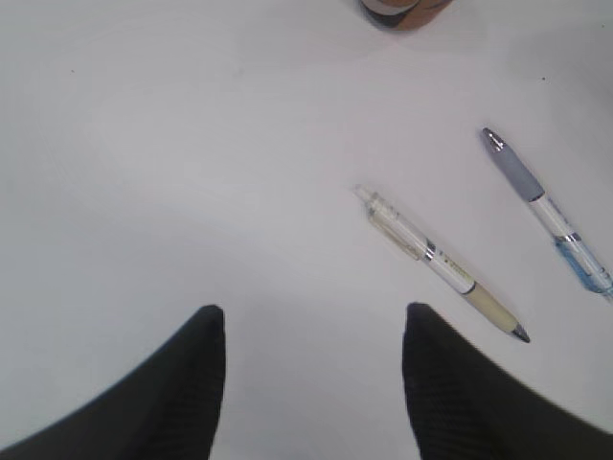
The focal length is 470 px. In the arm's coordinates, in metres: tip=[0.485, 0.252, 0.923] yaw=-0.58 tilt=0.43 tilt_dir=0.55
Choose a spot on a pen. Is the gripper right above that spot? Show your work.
Pen: at (384, 216)
Spot straight below the gripper: (259, 272)
Offset right in the picture ≈ 0.073 m
Offset up in the picture ≈ 0.034 m
Picture right, in the arm's axes = (cos(yaw), sin(yaw)) = (cos(-0.58), sin(-0.58)) = (0.836, -0.548)
Picture up, in the arm's axes = (-sin(yaw), cos(yaw)) = (0.548, 0.836)
Move = offset right * picture right + offset up * picture up = 0.073 * (0.836, -0.548) + 0.034 * (0.548, 0.836) = (0.080, -0.012) m
Target = tip + move = (0.485, 0.252) + (0.080, -0.012) = (0.565, 0.240) m
Length of the move = sqrt(0.080^2 + (-0.012)^2) = 0.081 m
Lined up (within 0.02 m)? 0.081 >= 0.02, so no
